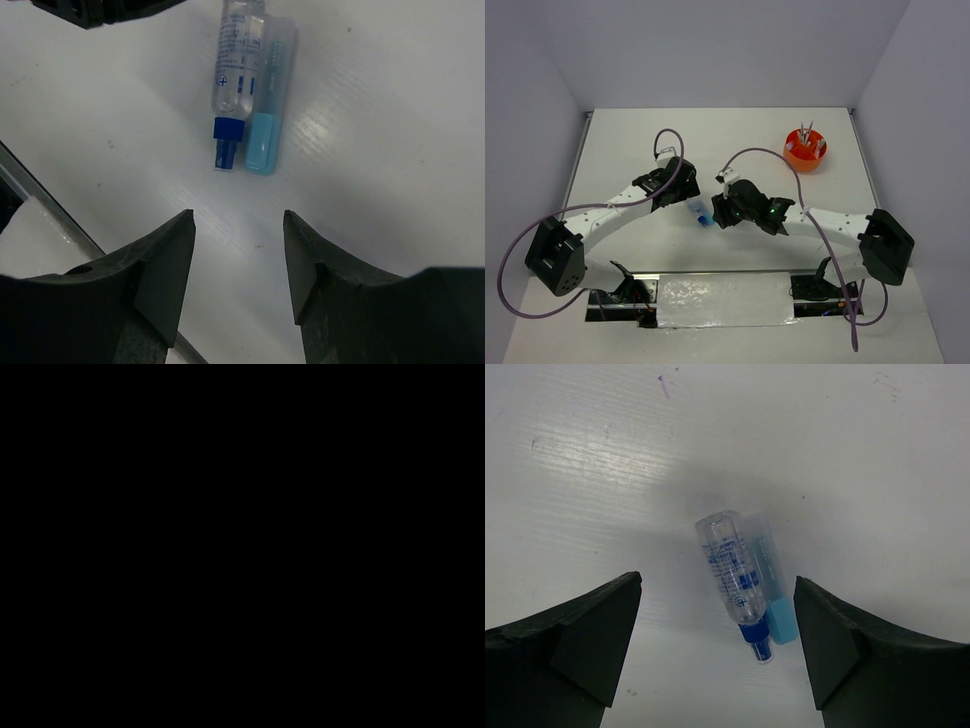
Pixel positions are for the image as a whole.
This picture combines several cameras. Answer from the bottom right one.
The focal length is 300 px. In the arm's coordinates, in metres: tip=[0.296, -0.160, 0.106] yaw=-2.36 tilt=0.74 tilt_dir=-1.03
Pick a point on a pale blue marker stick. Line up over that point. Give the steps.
Pale blue marker stick: at (771, 583)
Going straight down, the gripper lands at: (695, 550)
Error right in the picture: about 0.060 m
Error up in the picture: about -0.027 m
Picture right, in the arm's axes = (cos(yaw), sin(yaw)) = (cos(-2.36), sin(-2.36)) = (-0.710, -0.704)
Picture up, in the arm's axes = (-sin(yaw), cos(yaw)) = (0.704, -0.710)
Move = error right * picture right + error up * picture up = 0.060 * (-0.710, -0.704) + (-0.027) * (0.704, -0.710) = (-0.062, -0.023) m
Target = tip + move = (0.296, -0.160) + (-0.062, -0.023) = (0.234, -0.183) m
Distance to move = sqrt((-0.062)^2 + (-0.023)^2) = 0.066 m
Lined up before moving (within 0.02 m)? 0.066 >= 0.02, so no
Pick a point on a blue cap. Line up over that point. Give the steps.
Blue cap: at (755, 632)
Going straight down, the gripper lands at: (695, 550)
Error right in the picture: about 0.045 m
Error up in the picture: about -0.064 m
Picture right, in the arm's axes = (cos(yaw), sin(yaw)) = (cos(-2.36), sin(-2.36)) = (-0.710, -0.704)
Picture up, in the arm's axes = (-sin(yaw), cos(yaw)) = (0.704, -0.710)
Move = error right * picture right + error up * picture up = 0.045 * (-0.710, -0.704) + (-0.064) * (0.704, -0.710) = (-0.077, 0.014) m
Target = tip + move = (0.296, -0.160) + (-0.077, 0.014) = (0.219, -0.146) m
Distance to move = sqrt((-0.077)^2 + 0.014^2) = 0.078 m
Lined up before moving (within 0.02 m)? 0.078 >= 0.02, so no
